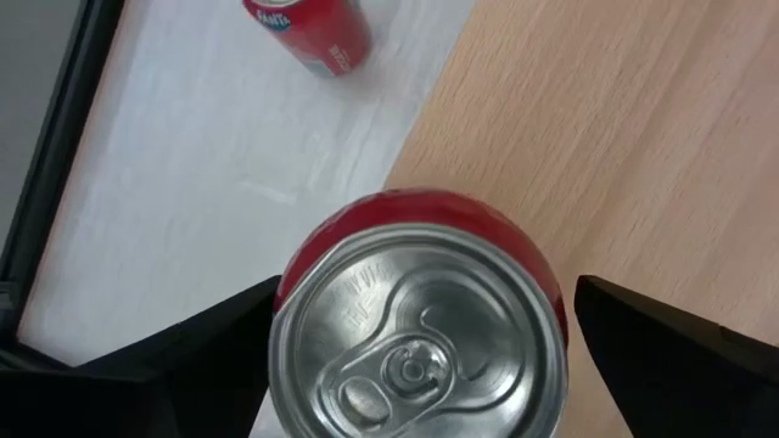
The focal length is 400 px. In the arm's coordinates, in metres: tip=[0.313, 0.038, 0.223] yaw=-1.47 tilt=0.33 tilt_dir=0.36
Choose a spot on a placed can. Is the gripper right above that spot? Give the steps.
Placed can: pixel (418, 332)
Spot straight below the gripper: (429, 291)
Error right in the image: about -0.002 m
Error up in the image: about 0.000 m
Image right, in the arm's axes = (cos(yaw), sin(yaw)) = (cos(-1.47), sin(-1.47)) = (0.101, -0.995)
Image up, in the arm's axes = (-sin(yaw), cos(yaw)) = (0.995, 0.101)
Move = error right * image right + error up * image up = -0.002 * (0.101, -0.995) + 0.000 * (0.995, 0.101) = (0.000, 0.002) m
New position = tip + move = (0.313, 0.038) + (0.000, 0.002) = (0.313, 0.040) m
Length of the move = sqrt(0.000^2 + 0.002^2) = 0.002 m
Lined up (within 0.02 m)? 0.002 < 0.02, so yes
